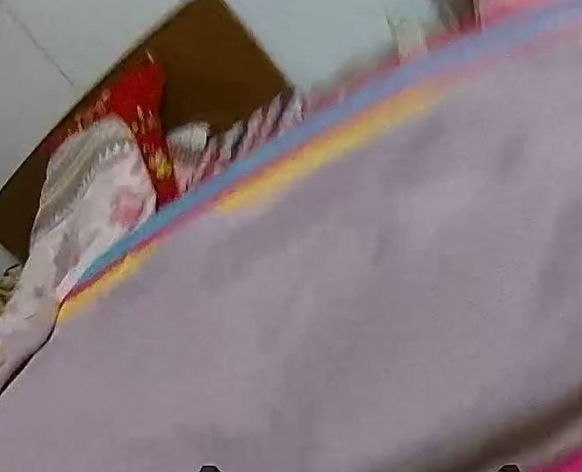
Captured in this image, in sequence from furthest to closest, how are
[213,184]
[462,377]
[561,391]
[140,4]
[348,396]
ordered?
[140,4] → [213,184] → [348,396] → [462,377] → [561,391]

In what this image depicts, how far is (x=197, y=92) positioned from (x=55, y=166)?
1.718 ft

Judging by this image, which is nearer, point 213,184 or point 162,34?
point 213,184

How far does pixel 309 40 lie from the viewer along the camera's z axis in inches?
64.40

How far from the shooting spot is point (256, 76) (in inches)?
66.99

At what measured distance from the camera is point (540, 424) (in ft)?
0.442

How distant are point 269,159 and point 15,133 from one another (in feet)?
5.885

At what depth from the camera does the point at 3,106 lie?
74.92 inches

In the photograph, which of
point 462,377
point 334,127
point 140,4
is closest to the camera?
point 462,377

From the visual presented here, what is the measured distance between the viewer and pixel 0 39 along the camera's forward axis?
5.745 ft

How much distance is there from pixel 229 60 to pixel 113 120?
1.375 ft

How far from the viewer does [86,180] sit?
1510mm

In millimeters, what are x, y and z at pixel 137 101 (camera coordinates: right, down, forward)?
(-484, -436, 1624)

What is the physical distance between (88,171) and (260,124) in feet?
1.740

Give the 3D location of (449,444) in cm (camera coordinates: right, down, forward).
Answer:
(4.5, 5.9, 14.1)

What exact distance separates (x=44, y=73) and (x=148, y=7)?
1.611ft

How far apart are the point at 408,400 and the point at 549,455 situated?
48 mm

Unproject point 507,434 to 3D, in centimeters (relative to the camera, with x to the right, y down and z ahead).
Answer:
(6.1, 5.5, 13.7)

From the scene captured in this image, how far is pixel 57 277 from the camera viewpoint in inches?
61.65

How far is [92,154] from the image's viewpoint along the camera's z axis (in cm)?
150.2

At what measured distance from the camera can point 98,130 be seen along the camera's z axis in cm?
152.0

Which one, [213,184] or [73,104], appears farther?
[73,104]

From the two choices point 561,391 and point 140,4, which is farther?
point 140,4
